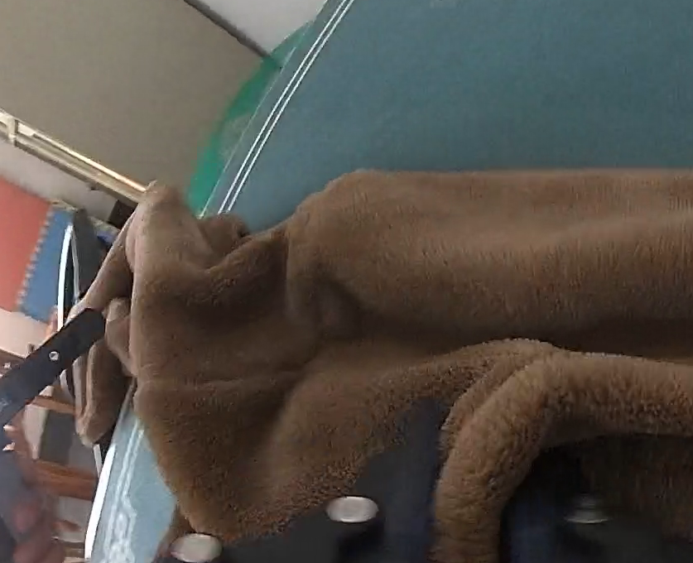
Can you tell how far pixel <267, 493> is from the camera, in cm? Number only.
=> 12.5
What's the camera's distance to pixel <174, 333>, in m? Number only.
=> 0.150
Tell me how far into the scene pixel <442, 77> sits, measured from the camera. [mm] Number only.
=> 161
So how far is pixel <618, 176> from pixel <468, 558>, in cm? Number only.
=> 8.7
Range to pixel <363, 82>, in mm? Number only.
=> 199
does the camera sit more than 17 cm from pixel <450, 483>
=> No
